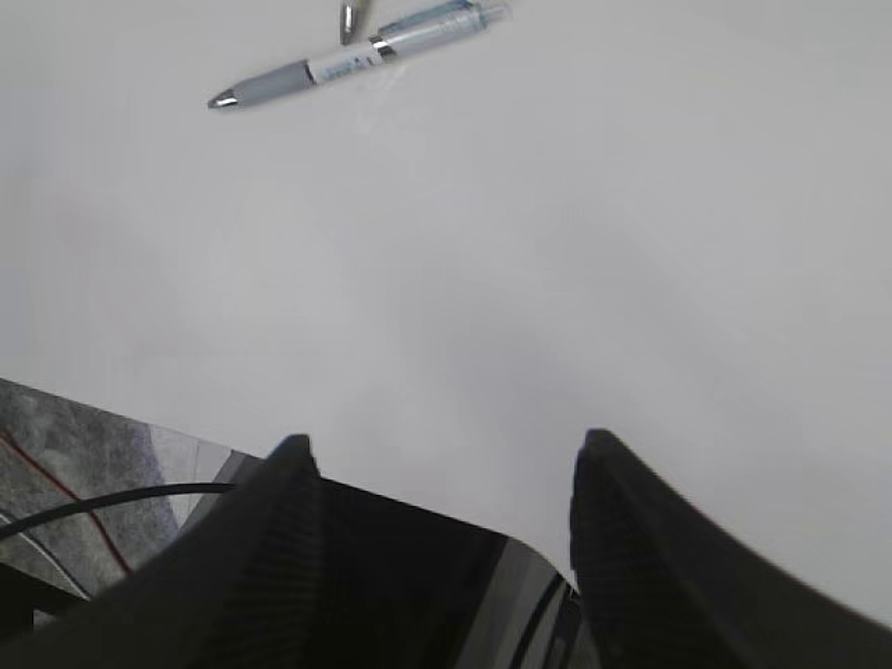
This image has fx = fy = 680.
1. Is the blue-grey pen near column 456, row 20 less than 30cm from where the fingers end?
yes
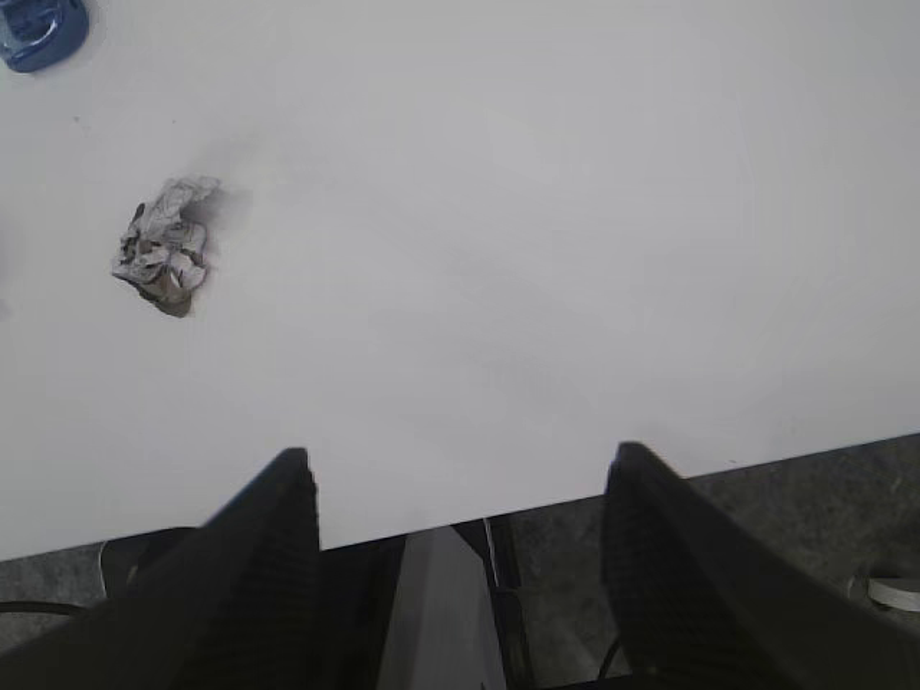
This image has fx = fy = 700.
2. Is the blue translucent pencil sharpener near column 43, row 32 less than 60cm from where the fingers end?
yes
